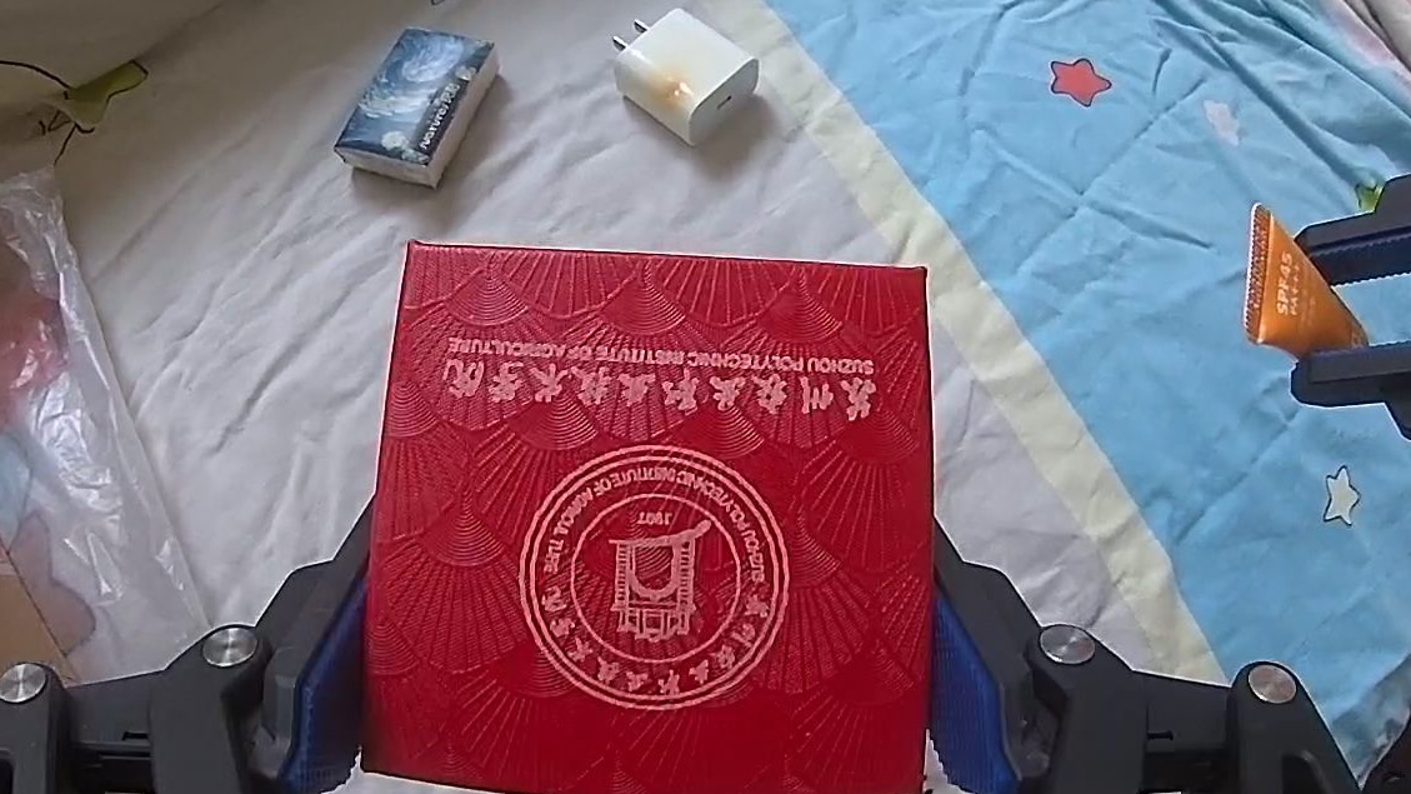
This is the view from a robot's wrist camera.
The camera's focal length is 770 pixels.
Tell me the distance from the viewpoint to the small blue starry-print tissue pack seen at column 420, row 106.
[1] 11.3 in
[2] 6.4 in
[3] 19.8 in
1
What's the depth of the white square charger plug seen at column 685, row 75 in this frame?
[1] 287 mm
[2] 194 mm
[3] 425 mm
1
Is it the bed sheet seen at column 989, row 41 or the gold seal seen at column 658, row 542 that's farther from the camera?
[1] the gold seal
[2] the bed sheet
2
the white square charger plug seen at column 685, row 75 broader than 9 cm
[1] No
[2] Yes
1
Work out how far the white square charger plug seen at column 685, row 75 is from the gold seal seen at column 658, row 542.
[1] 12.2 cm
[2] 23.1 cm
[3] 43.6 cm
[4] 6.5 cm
2
